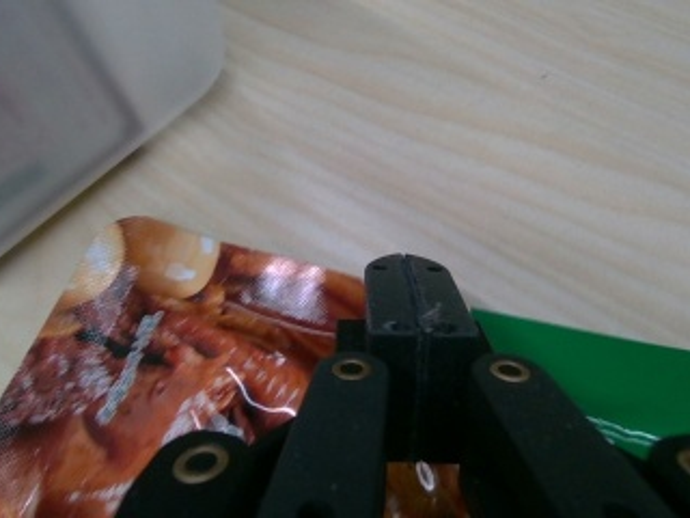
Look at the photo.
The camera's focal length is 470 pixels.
the red food pouch at (169, 367) distance from lens (centimetres): 10.9
farther target (the spot at pixel (458, 314), the green packet at (654, 378)): green packet at (654, 378)
lens-to-spot at pixel (57, 389) distance (centimetres): 10.6
the spot at pixel (553, 281) camera distance (centimetres): 12.0
the spot at pixel (184, 266) or the spot at pixel (440, 145) in front: spot at pixel (184, 266)
